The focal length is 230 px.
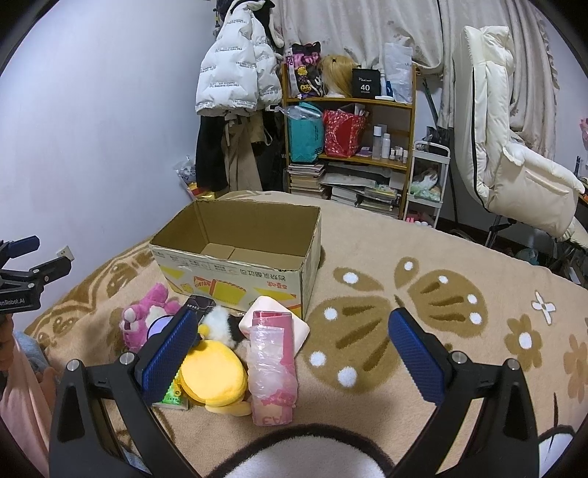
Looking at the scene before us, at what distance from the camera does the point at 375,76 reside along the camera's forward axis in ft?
2.78

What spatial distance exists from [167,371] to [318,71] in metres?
1.36

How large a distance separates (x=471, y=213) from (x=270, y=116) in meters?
1.43

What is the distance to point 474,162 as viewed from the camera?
1.836 ft

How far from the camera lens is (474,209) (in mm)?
1102

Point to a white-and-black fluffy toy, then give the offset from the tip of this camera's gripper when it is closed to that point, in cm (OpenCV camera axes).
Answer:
(224, 324), offset (-9.1, 6.9, 14.7)

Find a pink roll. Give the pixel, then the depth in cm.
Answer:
[276, 320], 24.4 cm

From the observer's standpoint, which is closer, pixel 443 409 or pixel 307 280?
pixel 443 409

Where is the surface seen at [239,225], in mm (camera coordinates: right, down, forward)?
(-101, -34, 418)

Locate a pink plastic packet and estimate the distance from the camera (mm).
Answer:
[272, 364], 219 mm

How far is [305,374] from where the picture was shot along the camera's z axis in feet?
0.83

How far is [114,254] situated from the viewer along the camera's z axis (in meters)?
1.03

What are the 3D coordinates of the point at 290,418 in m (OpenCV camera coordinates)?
(-0.004, 0.197, 0.201)

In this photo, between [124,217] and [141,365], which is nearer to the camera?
[141,365]

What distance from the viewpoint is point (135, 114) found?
34.18 inches

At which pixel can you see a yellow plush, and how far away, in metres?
(213, 371), 0.214 metres

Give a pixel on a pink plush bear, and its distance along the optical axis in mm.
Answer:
(142, 320), 259 mm

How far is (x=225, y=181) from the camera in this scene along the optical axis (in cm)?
127.9

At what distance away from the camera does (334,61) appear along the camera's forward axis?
88.8cm

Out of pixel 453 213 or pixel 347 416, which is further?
pixel 453 213

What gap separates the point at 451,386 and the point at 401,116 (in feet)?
4.61

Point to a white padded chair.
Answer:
(515, 166)

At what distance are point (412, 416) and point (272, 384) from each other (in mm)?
175
